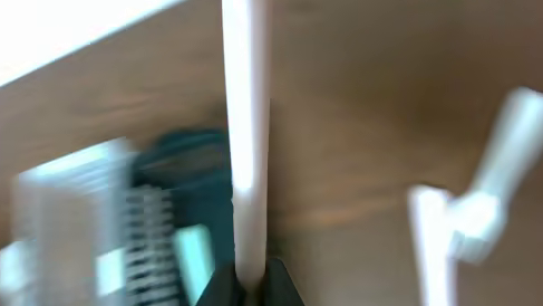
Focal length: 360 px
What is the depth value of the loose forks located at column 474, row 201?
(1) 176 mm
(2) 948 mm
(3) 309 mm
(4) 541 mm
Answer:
(3) 309 mm
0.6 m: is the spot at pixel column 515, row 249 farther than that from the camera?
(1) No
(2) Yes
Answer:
(1) No
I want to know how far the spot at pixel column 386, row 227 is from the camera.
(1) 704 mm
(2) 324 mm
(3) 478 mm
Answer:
(2) 324 mm
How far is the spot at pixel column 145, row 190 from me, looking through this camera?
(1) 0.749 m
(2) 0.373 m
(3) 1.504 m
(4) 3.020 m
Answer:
(2) 0.373 m
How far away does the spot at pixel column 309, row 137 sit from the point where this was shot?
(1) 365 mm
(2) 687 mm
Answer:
(1) 365 mm
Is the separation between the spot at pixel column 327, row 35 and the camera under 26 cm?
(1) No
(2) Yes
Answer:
(1) No
